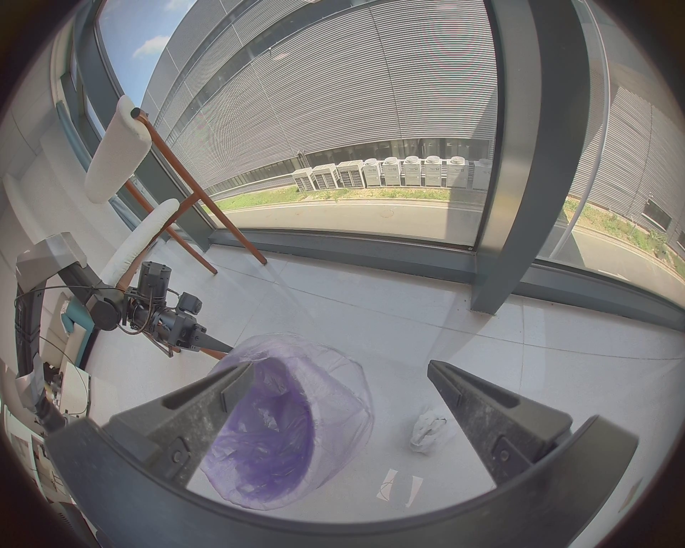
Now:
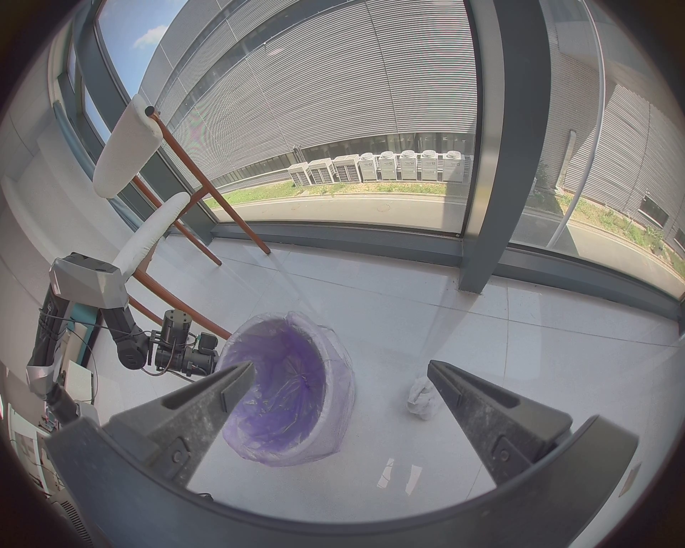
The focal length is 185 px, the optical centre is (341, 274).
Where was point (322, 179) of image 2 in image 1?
[326, 184]
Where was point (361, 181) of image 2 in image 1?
[364, 186]
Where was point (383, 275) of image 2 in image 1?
[387, 291]
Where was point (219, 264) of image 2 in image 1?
[215, 273]
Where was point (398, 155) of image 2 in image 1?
[402, 161]
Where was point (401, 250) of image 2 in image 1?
[407, 264]
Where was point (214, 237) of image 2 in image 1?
[212, 244]
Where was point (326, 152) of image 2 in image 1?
[330, 158]
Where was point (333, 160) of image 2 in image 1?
[337, 165]
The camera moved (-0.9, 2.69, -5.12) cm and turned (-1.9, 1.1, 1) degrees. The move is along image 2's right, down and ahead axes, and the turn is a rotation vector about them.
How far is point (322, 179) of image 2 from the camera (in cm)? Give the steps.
Match in image 1: (326, 184)
Lens distortion: small
Corrected for the turn = (326, 184) rotated by (1.9, -1.1, -1) degrees = (320, 176)
Shift in y = 176 - 179 = -3 px, too small to triangulate
Depth by eye ≈ 55.7 cm
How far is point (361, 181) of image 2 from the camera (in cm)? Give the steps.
Match in image 1: (364, 186)
Lens distortion: small
Corrected for the turn = (364, 186) rotated by (1.9, -1.1, -1) degrees = (359, 178)
Shift in y = 178 - 181 = -3 px, too small to triangulate
Depth by eye ≈ 50.8 cm
